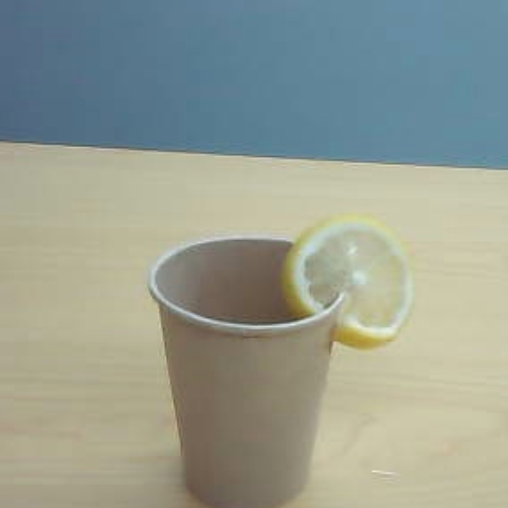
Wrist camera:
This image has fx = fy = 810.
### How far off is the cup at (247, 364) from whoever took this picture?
11.2 in

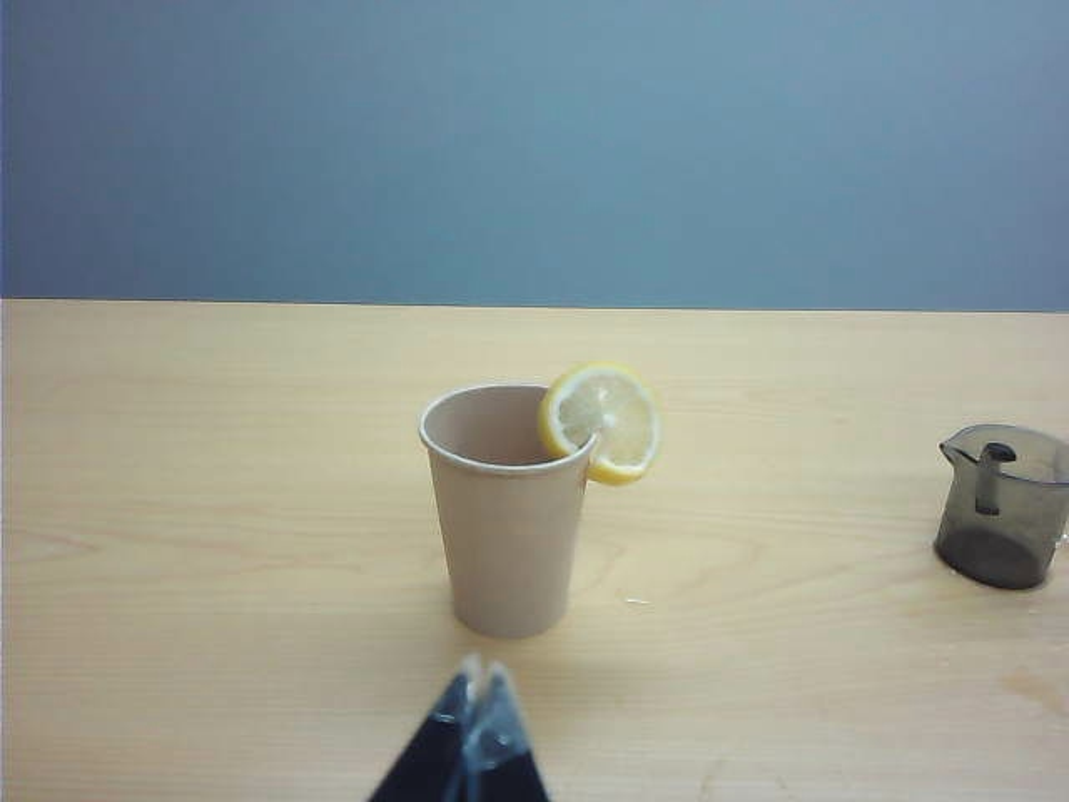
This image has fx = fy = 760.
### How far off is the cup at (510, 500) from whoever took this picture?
11.4 in

